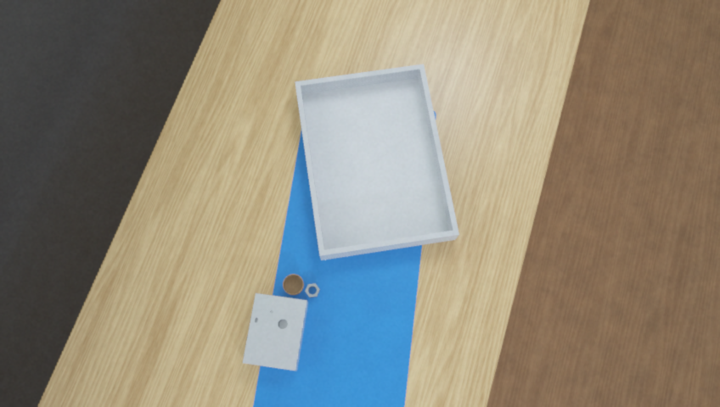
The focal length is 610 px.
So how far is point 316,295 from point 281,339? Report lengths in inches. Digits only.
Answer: 3.3
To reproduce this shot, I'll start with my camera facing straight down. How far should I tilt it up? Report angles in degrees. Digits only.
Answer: 16
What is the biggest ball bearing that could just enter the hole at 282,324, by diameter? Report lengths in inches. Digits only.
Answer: 0.6
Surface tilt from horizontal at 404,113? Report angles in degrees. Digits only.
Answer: 0
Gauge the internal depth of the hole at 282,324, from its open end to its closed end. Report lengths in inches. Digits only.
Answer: 0.6
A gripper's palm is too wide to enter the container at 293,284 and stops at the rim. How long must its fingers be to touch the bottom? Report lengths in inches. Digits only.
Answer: 0.5
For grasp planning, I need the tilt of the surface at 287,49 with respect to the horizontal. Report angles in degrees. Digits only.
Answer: 0
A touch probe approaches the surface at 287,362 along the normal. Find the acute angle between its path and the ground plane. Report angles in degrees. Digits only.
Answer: 90
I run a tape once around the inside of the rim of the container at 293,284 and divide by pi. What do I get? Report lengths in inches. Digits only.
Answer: 1.1
